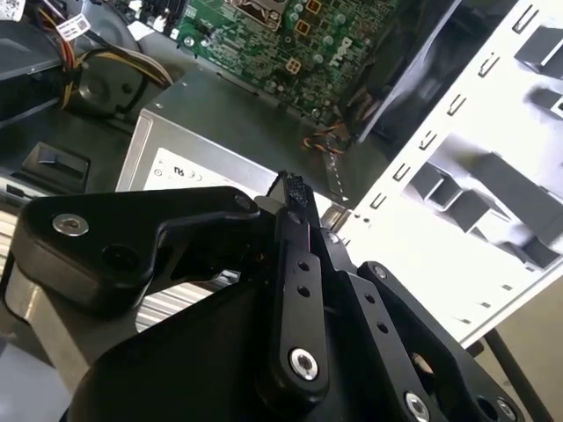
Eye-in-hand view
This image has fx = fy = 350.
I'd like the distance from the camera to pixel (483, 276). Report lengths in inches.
I'd estimate 18.6 in.
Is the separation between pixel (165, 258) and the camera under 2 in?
no
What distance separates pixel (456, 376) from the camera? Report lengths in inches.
Close to 3.2 in.
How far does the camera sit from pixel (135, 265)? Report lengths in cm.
About 7.0 cm.
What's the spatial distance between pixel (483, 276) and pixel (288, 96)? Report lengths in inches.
The distance is about 14.3 in.
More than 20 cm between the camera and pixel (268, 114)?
yes
